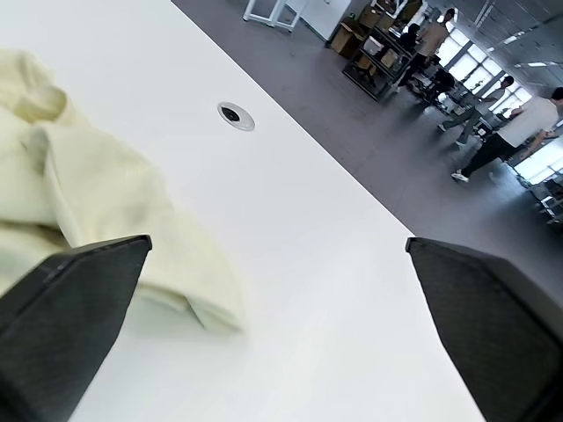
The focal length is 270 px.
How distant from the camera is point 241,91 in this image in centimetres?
45.2

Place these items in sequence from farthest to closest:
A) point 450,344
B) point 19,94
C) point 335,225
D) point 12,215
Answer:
point 335,225 > point 19,94 > point 12,215 > point 450,344

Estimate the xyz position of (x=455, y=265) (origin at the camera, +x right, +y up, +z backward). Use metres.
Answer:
(0.047, -0.011, -0.072)

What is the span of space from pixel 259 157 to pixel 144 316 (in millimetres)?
254

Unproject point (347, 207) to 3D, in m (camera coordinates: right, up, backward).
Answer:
(0.103, 0.028, -0.414)

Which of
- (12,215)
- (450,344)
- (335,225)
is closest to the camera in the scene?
(450,344)

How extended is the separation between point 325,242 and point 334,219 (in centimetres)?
5.5

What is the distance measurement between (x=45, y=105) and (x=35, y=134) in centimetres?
7.7

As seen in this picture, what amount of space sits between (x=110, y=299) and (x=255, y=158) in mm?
311

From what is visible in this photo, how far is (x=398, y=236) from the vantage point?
1.445 ft

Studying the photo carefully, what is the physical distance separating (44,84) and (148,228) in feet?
0.589

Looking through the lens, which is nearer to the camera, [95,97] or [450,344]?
[450,344]

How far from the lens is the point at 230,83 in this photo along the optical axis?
0.453 meters

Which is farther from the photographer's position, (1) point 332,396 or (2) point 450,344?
(1) point 332,396

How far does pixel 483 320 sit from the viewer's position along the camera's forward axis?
0.202 feet

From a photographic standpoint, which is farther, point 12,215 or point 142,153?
point 142,153

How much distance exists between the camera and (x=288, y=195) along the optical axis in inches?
14.00

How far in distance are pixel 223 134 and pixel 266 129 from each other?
89mm

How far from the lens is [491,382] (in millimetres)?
59

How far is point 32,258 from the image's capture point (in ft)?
0.536

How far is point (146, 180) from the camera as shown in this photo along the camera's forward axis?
230 mm

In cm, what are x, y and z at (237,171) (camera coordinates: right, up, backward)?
(-5.4, 6.7, -33.1)

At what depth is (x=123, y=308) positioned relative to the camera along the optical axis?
0.084 m
